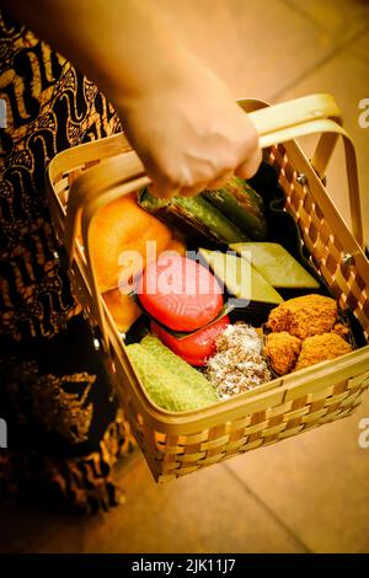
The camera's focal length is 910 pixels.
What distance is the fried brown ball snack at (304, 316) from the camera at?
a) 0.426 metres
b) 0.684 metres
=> b
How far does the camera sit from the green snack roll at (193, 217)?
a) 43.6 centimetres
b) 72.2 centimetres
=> b
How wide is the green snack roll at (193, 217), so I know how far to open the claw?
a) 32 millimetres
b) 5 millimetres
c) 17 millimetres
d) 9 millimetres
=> a
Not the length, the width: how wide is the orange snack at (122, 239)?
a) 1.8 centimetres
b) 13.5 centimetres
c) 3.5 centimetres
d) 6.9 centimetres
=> d
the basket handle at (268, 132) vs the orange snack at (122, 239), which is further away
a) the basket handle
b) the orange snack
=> b
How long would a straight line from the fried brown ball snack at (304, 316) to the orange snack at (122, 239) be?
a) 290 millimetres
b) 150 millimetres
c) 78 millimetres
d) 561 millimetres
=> b
